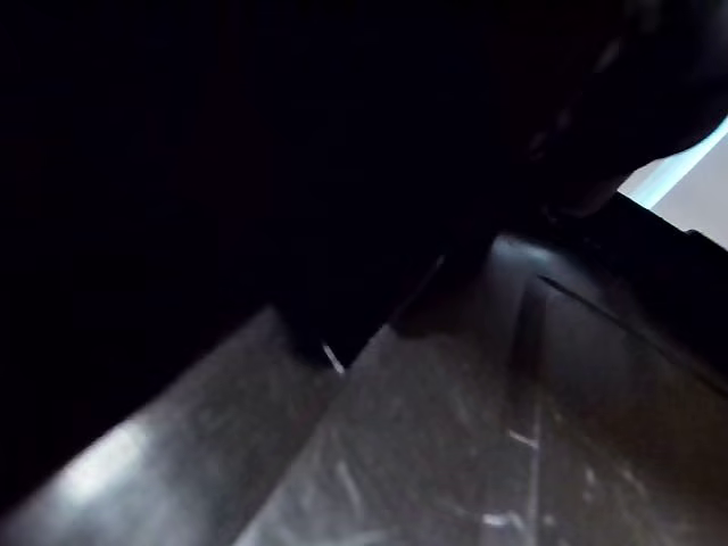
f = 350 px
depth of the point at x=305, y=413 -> 4.1 inches
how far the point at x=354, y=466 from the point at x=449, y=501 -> 1.3 inches
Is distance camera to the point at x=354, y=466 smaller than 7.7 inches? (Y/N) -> Y
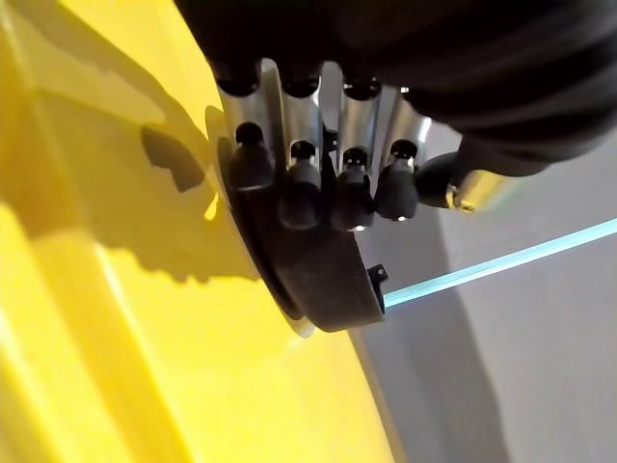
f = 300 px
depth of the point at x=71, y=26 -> 3.2 inches
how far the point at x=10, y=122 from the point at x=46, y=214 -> 0.8 inches
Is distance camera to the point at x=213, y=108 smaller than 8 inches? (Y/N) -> Y
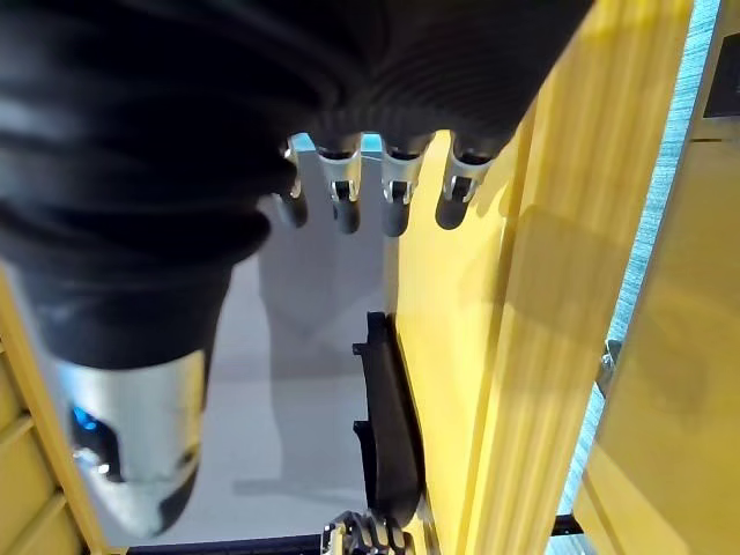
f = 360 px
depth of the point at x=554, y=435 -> 7.3 inches
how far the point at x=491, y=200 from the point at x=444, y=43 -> 3.6 inches
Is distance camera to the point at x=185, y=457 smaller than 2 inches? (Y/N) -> N
